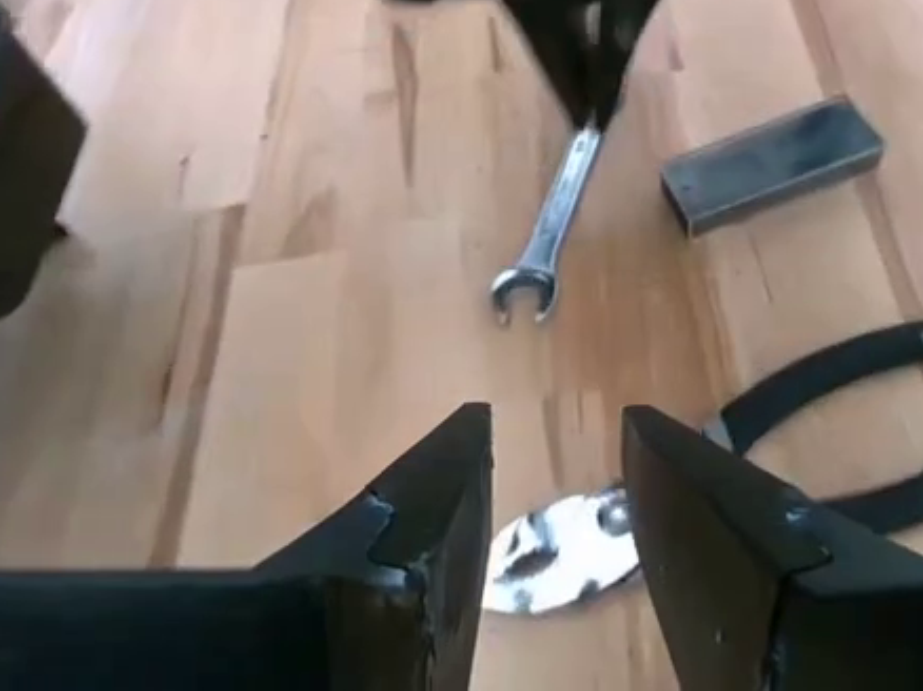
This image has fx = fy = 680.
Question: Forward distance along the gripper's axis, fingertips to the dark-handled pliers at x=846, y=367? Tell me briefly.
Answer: Looks like 76 mm.

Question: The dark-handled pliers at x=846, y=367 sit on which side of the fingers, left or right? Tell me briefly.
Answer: Easy: right.

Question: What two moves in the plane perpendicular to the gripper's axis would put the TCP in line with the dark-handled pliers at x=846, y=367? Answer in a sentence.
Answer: Move 84 mm right and 21 mm down.

